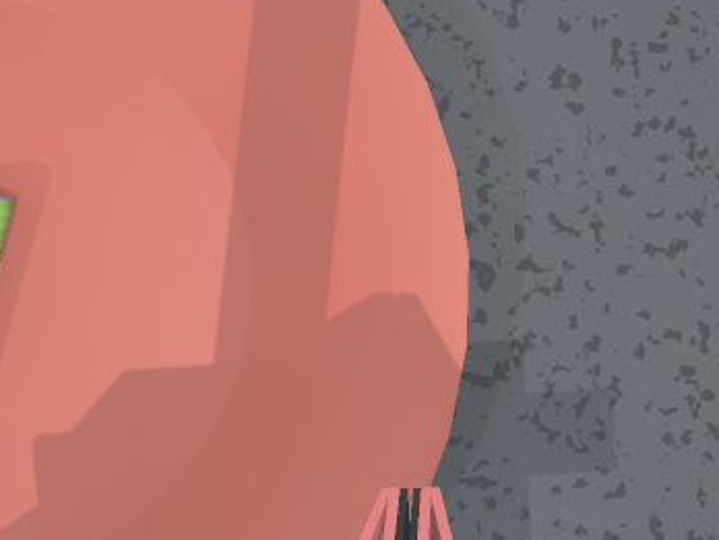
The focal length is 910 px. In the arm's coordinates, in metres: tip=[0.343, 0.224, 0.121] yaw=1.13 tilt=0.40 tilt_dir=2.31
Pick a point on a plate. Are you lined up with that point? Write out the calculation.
Plate: pixel (147, 263)
Spot straight below the gripper: (377, 390)
Error right in the picture ≈ -0.057 m
Error up in the picture ≈ 0.033 m
Picture right, in the arm's axes = (cos(yaw), sin(yaw)) = (cos(1.13), sin(1.13)) = (0.427, 0.904)
Picture up, in the arm's axes = (-sin(yaw), cos(yaw)) = (-0.904, 0.427)
Move = error right × picture right + error up × picture up = -0.057 × (0.427, 0.904) + 0.033 × (-0.904, 0.427) = (-0.054, -0.037) m
Target = tip + move = (0.343, 0.224) + (-0.054, -0.037) = (0.289, 0.187) m
Distance to move = √((-0.054)² + (-0.037)²) = 0.065 m
Lined up (within 0.02 m)? 0.065 ≥ 0.02, so no
